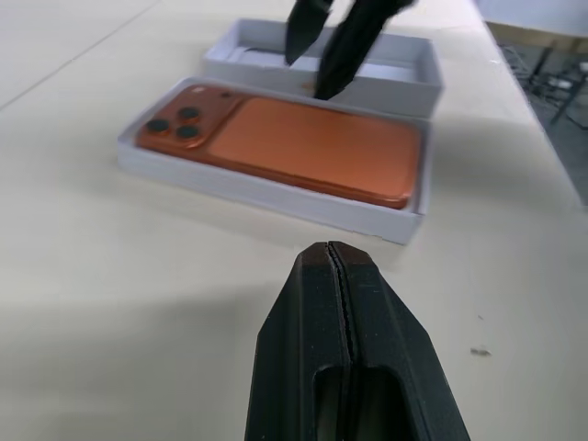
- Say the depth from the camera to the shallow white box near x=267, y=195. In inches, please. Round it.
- Approx. 7 in.
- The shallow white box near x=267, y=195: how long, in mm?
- Approx. 171 mm.
